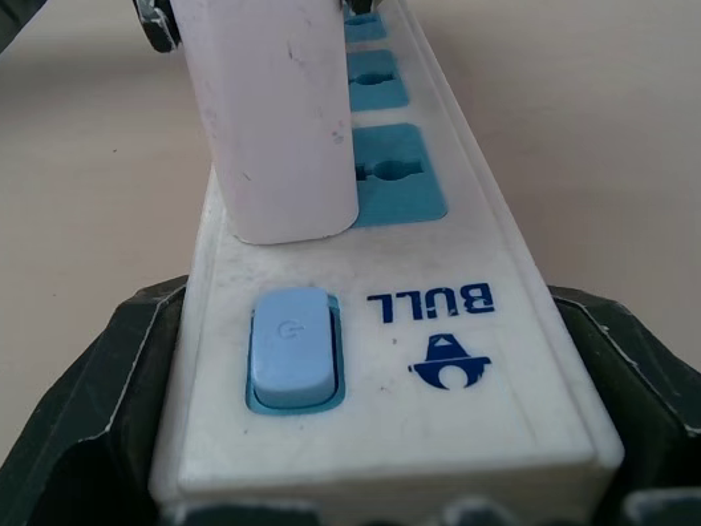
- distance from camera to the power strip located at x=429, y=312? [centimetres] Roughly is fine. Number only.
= 8
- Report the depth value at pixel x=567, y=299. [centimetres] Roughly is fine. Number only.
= 8
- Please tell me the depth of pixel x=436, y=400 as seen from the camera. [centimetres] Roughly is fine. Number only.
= 7
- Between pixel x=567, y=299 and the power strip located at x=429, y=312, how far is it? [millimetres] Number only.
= 22
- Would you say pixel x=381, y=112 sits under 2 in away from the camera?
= no
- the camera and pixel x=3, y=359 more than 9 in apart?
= no
